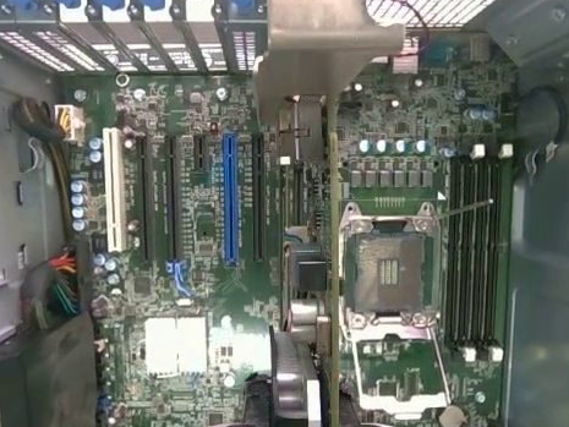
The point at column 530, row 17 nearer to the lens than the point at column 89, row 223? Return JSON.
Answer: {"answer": true}
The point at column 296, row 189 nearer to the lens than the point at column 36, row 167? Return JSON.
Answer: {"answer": false}
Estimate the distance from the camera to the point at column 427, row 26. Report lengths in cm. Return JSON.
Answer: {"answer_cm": 31.2}
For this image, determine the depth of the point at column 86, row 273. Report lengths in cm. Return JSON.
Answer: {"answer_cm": 33.4}
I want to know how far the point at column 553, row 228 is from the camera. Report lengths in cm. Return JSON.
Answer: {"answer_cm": 31.1}
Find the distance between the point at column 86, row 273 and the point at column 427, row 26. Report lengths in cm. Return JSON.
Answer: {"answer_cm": 28.1}
